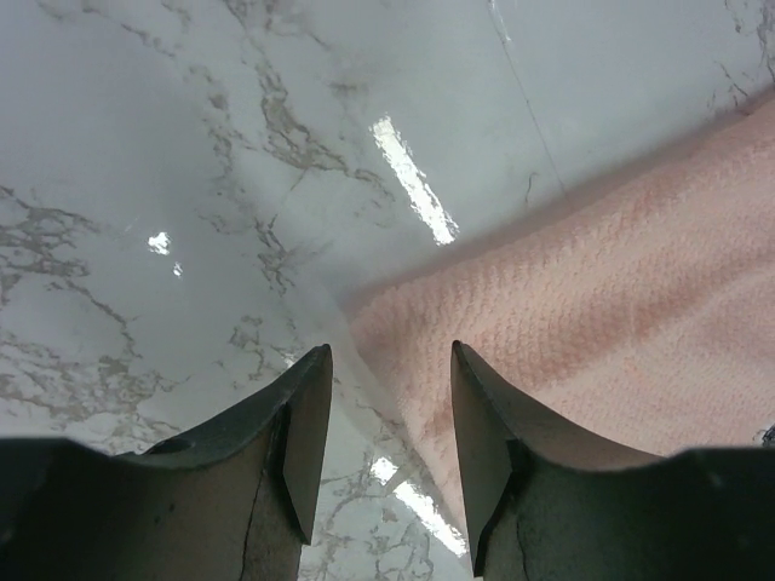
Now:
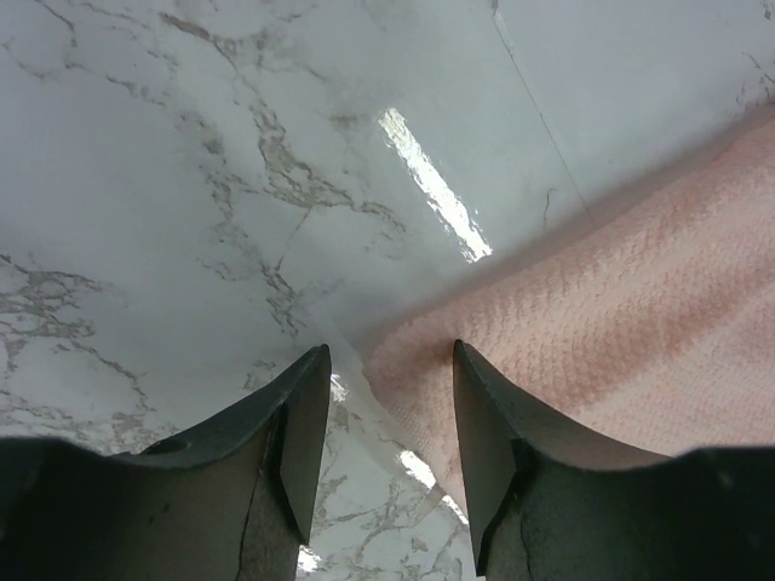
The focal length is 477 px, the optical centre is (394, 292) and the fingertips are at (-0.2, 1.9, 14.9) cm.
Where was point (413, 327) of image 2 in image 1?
[399, 291]
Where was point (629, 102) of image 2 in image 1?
[609, 97]
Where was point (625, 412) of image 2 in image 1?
[594, 393]
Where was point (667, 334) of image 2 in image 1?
[637, 320]
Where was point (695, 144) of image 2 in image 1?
[669, 142]
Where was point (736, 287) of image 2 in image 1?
[703, 282]
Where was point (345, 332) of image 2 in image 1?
[332, 293]
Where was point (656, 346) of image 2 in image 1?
[626, 330]
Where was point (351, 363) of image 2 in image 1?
[337, 324]
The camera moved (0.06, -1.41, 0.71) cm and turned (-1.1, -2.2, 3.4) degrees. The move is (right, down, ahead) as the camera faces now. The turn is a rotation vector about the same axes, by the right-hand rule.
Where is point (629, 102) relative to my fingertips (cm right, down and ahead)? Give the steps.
Same point in image 1: (609, 97)
Lens distortion: small
With the camera's turn undone = (609, 97) rotated by (1.1, 2.2, -3.4) degrees = (621, 69)
Shift in y = 69 - 102 = -33 px
Pixels from centre = 69 - 292 = -223 px
Depth = (focal length * move down - pixels from centre * move ahead) / shift = (477 * (-1.41) - (-223) * 0.71) / (-33) = (-672.57 - (-158.33)) / (-33) = -514.24 / (-33) = 15.6 cm
Right of the camera = (x - centre x) * depth / focal length = (629 - 394) * 15.6 / 477 = 7.7 cm
Down from the camera = (y - centre y) * depth / focal length = (102 - 292) * 15.6 / 477 = -6.2 cm
From the fingertips = (right, down, depth) - fingertips = (7.7, -6.2, 15.6) - (-0.2, 1.9, 14.9) = (7.9, -8.1, 0.7) cm
Between the fingers? no
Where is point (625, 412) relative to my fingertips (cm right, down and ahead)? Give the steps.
Same point in image 1: (594, 393)
Lens distortion: small
With the camera's turn undone = (594, 393) rotated by (1.1, 2.2, -3.4) degrees = (621, 372)
Shift in y = 372 - 412 = -40 px
Pixels from centre = 372 - 292 = 80 px
Depth = (focal length * move down - pixels from centre * move ahead) / shift = (477 * (-1.41) - 80 * 0.71) / (-40) = (-672.57 - 56.8) / (-40) = -729.37 / (-40) = 18.2 cm
Right of the camera = (x - centre x) * depth / focal length = (625 - 394) * 18.2 / 477 = 8.8 cm
Down from the camera = (y - centre y) * depth / focal length = (412 - 292) * 18.2 / 477 = 4.6 cm
From the fingertips = (right, down, depth) - fingertips = (8.8, 4.6, 18.2) - (-0.2, 1.9, 14.9) = (9.0, 2.7, 3.3) cm
Between the fingers? no
